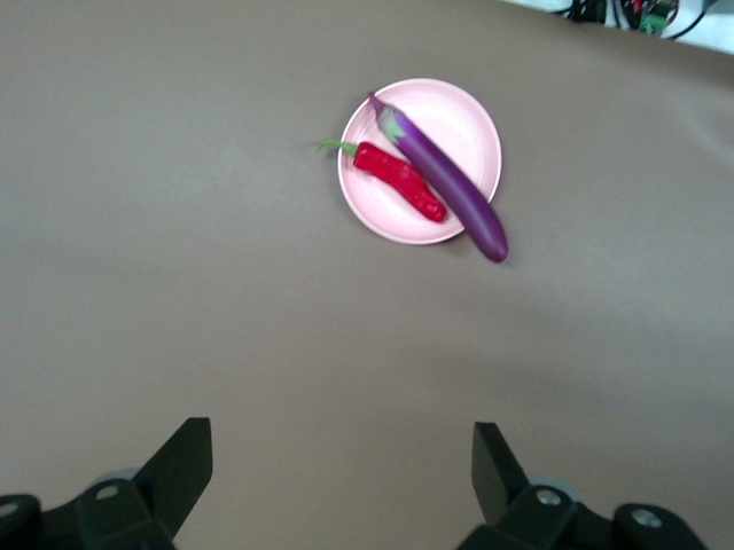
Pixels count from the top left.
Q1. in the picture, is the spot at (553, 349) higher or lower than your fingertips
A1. higher

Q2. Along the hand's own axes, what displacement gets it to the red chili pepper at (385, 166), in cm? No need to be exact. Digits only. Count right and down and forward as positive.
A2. [3, -17, 39]

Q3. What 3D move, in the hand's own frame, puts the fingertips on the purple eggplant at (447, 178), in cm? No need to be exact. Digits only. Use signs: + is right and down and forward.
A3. [10, -15, 36]

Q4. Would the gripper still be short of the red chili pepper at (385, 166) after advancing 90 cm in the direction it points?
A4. no

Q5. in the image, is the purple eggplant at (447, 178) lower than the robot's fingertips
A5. no

